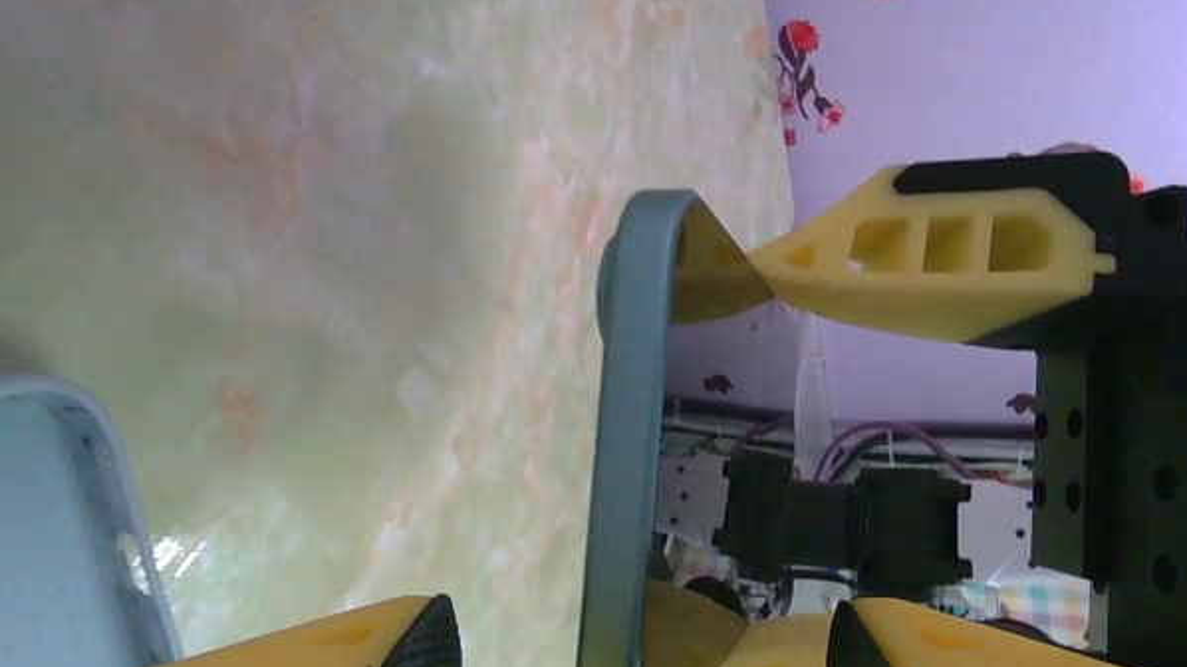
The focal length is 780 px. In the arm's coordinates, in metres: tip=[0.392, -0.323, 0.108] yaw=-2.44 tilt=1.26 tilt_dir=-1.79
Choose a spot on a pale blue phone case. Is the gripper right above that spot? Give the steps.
Pale blue phone case: at (70, 525)
Going straight down, the gripper lands at: (152, 537)
Offset right in the picture ≈ -0.011 m
Offset up in the picture ≈ 0.004 m
Picture right, in the arm's axes = (cos(yaw), sin(yaw)) = (cos(-2.44), sin(-2.44)) = (-0.764, -0.645)
Picture up, in the arm's axes = (-sin(yaw), cos(yaw)) = (0.645, -0.764)
Move = offset right × picture right + offset up × picture up = -0.011 × (-0.764, -0.645) + 0.004 × (0.645, -0.764) = (0.011, 0.004) m
New position = tip + move = (0.392, -0.323) + (0.011, 0.004) = (0.403, -0.319) m
Length of the move = √(0.011² + 0.004²) = 0.012 m
Lined up (within 0.02 m)? 0.012 < 0.02, so yes
